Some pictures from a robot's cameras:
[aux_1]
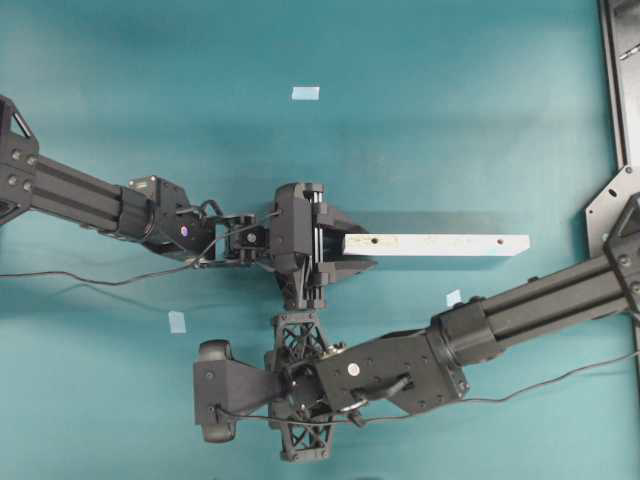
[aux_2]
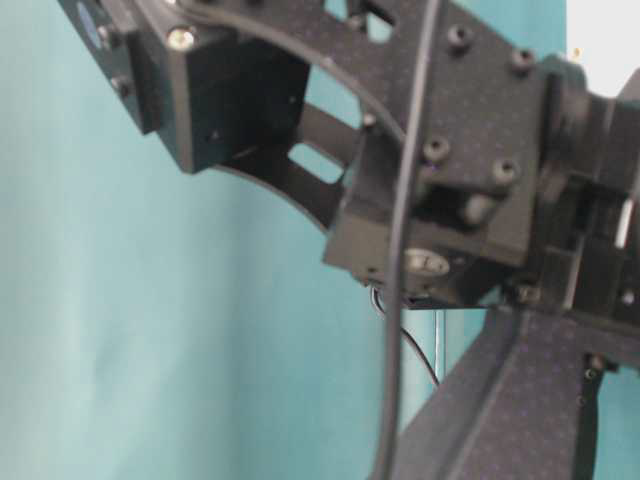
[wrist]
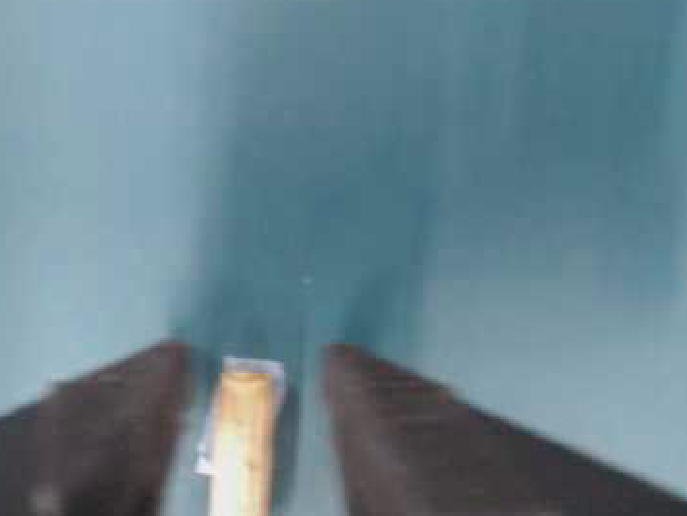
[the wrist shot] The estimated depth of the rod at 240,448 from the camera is 176 mm.
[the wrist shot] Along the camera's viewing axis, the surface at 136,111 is 173 mm out.
